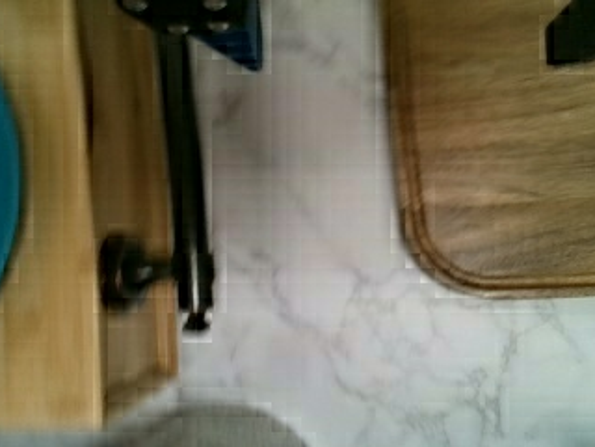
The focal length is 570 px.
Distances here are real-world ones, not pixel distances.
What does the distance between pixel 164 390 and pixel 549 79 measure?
1.146ft

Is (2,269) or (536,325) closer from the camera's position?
(2,269)

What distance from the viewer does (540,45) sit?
1.283 feet

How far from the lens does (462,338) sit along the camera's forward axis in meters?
0.404

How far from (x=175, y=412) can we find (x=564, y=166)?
323mm

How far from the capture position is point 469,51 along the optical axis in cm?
39.8

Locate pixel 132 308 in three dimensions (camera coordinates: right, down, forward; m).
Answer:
(-0.105, 0.054, 0.367)

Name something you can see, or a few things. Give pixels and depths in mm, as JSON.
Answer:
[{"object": "handle", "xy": [186, 187], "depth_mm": 340}, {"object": "tray", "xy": [536, 159], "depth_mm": 388}]

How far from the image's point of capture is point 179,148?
13.43 inches

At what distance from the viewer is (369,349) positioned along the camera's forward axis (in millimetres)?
412

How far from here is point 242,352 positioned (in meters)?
0.423

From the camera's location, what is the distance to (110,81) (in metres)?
0.364

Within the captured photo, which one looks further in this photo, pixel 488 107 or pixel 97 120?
pixel 488 107

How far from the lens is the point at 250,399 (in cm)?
42.0

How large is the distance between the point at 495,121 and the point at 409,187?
72mm

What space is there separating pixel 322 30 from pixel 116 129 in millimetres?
170

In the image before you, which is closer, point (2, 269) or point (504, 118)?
point (2, 269)

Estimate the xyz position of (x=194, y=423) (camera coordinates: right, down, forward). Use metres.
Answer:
(-0.071, 0.137, 0.396)
